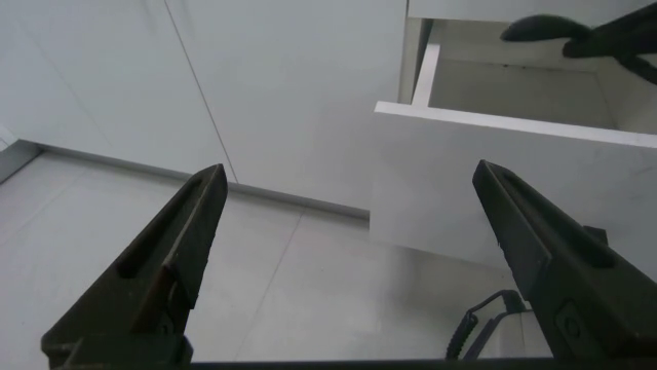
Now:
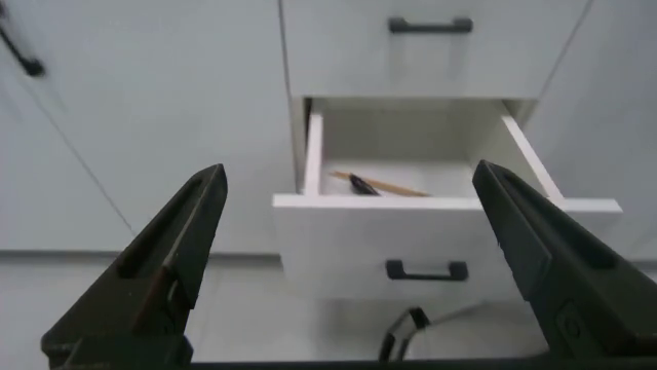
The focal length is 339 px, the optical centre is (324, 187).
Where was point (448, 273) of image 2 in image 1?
hidden
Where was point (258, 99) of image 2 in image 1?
[372, 20]
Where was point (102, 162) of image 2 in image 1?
[215, 83]
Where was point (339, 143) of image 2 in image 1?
[450, 95]
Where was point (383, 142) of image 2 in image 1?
[503, 99]
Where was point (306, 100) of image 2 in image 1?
[424, 27]
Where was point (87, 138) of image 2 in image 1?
[206, 55]
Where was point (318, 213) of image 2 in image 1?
[422, 123]
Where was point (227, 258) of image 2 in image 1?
[311, 209]
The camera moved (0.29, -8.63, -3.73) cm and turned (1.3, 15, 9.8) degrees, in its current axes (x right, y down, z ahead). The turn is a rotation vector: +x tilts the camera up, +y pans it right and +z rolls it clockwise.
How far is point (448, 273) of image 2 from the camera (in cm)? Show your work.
Match in image 1: hidden, so can't triangulate
Depth by eye ~ 44.7 cm
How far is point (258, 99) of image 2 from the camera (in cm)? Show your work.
Match in image 1: (372, 20)
Lens distortion: small
Corrected for the turn = (372, 20) rotated by (-1.3, -15, -9.8) degrees = (255, 30)
Shift in y = 30 - 99 = -69 px
Pixels from centre = 30 - 187 = -157 px
Depth = (focal length * move down - pixels from centre * move ahead) / shift = (339 * (-8.63) - (-157) * (-3.73)) / (-69) = (-2925.57 - 585.61) / (-69) = -3511.18 / (-69) = 50.9 cm
